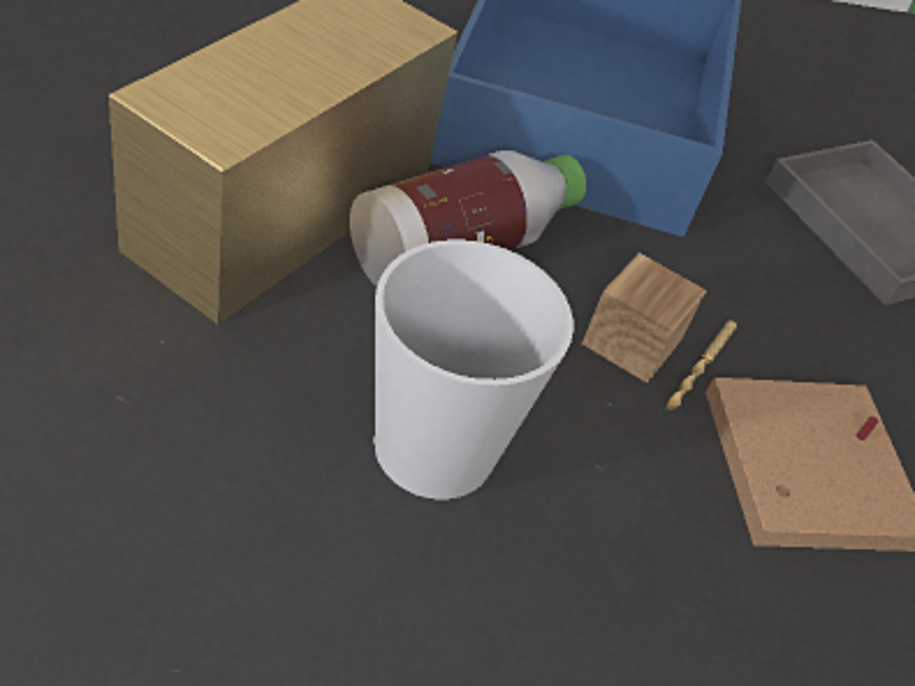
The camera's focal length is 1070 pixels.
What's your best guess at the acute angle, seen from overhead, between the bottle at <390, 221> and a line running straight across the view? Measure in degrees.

35

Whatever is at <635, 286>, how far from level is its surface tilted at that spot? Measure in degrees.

0

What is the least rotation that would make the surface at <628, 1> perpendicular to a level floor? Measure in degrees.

0

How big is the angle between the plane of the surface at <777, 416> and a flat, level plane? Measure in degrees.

0

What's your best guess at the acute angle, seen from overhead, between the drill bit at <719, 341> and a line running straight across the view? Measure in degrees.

57

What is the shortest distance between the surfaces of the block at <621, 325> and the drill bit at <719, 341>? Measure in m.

0.014

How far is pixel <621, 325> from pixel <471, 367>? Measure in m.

0.094

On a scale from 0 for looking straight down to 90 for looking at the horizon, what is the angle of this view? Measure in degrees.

44

